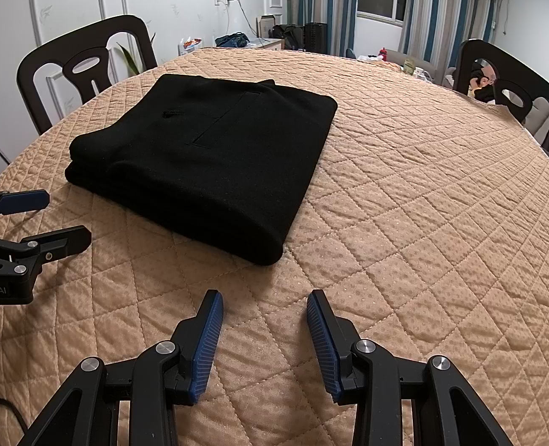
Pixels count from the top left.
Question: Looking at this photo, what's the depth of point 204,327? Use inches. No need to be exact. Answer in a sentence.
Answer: The photo places point 204,327 at a depth of 3 in.

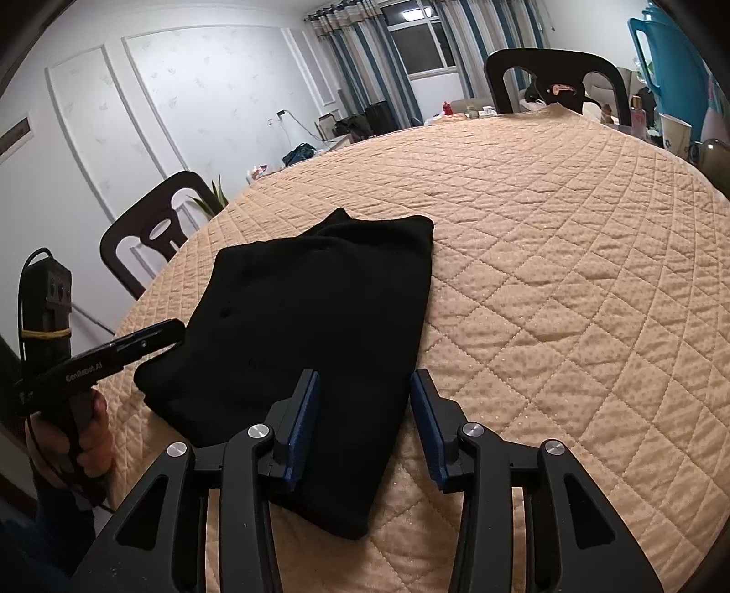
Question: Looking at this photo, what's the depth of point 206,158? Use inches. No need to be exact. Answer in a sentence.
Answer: The photo places point 206,158 at a depth of 61 in.

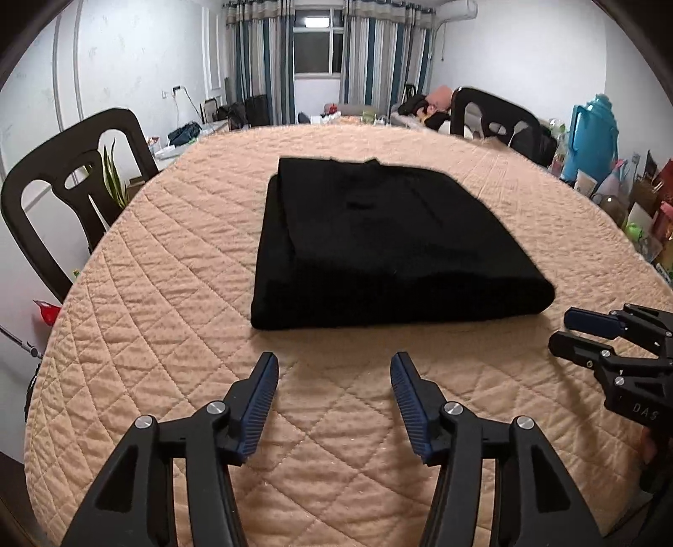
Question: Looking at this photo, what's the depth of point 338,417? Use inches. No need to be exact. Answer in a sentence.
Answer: The photo places point 338,417 at a depth of 4 in.

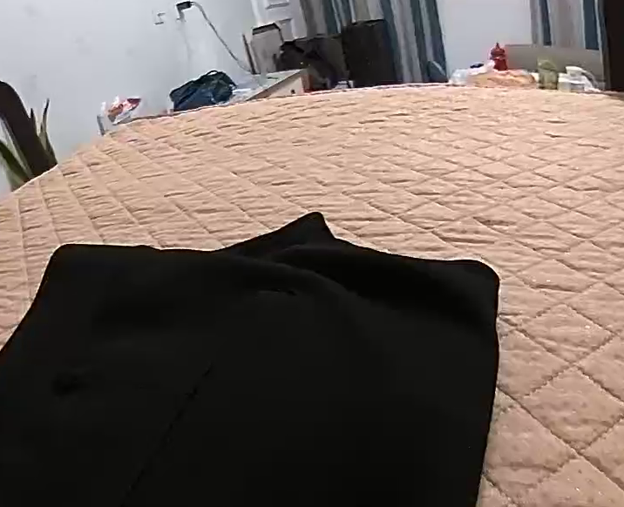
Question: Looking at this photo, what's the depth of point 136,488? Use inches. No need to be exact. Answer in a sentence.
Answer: The photo places point 136,488 at a depth of 5 in.

